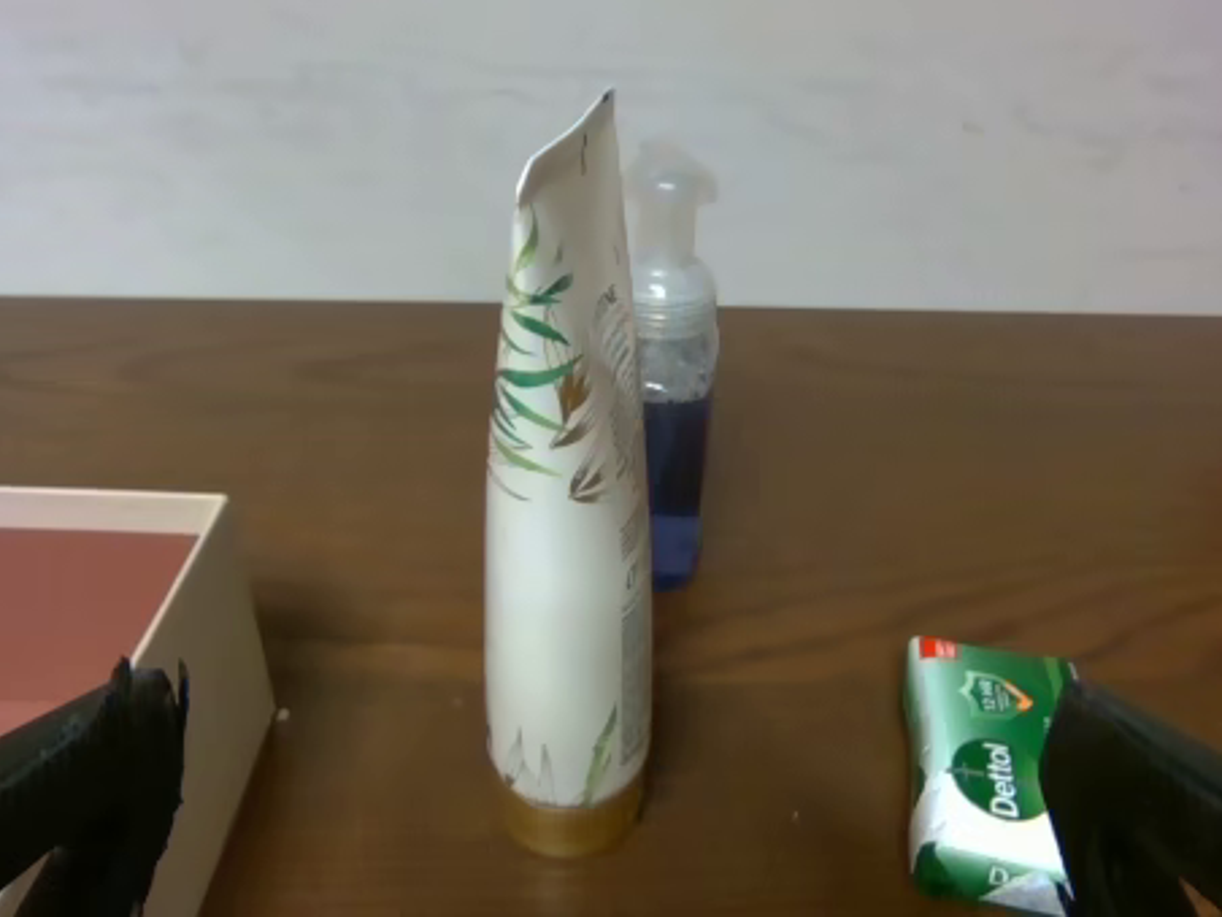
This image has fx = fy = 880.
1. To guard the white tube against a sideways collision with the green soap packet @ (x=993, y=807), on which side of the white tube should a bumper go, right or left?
Right
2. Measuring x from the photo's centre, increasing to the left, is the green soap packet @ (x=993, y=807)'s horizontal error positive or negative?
Negative
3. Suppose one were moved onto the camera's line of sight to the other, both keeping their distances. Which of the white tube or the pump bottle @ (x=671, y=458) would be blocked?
The pump bottle
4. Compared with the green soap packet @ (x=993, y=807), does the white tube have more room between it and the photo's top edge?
No
